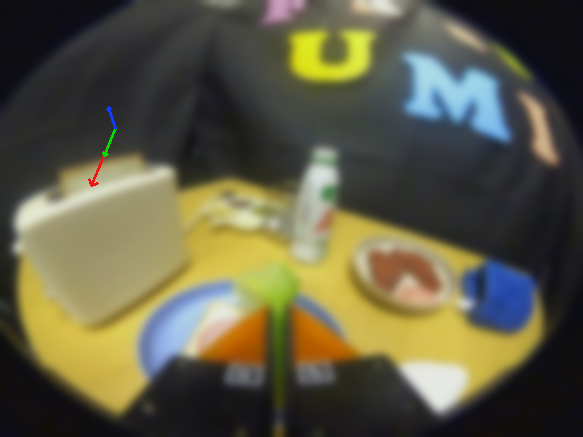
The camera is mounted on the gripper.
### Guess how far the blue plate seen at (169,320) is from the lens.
6.5 in

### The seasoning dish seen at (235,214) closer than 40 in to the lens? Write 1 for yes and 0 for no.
1

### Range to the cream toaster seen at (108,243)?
5.6 in

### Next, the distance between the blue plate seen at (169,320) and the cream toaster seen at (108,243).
4.5 in

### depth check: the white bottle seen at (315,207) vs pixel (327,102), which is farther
pixel (327,102)

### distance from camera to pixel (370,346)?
7.0 in

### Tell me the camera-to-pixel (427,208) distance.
19.8 in

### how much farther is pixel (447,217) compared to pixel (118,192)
13.0 in

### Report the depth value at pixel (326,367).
2.3 in

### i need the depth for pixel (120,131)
19.5 in

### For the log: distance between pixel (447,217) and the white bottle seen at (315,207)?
18.0 in

